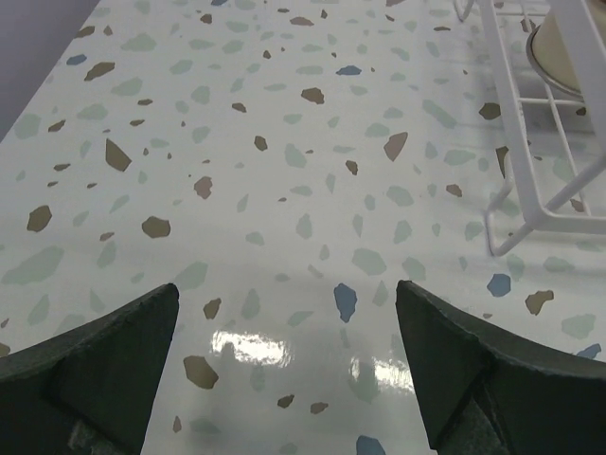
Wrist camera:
The range from the camera to the beige cup at (550, 52) is 21.3 centimetres.
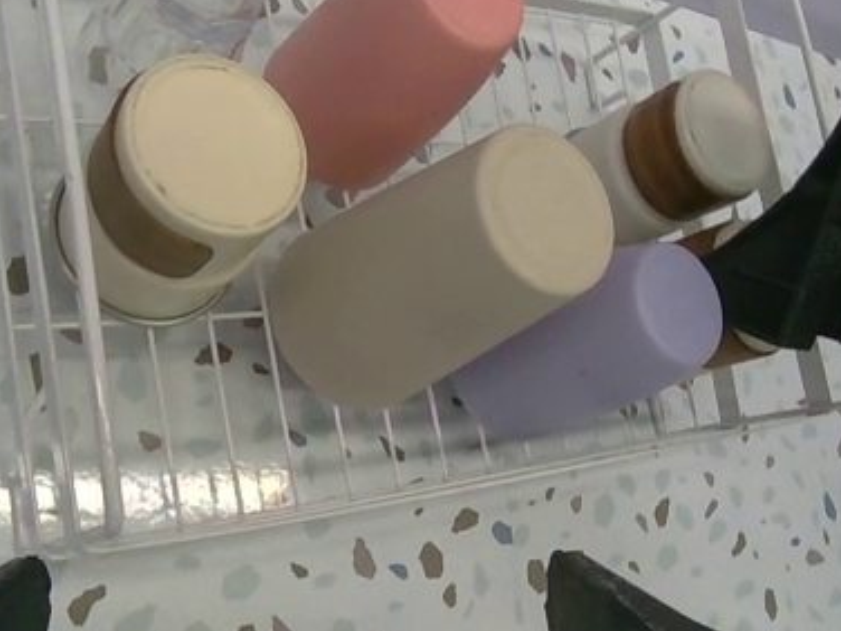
The range from the camera to the beige cup at (450, 260) is 28.8 centimetres.
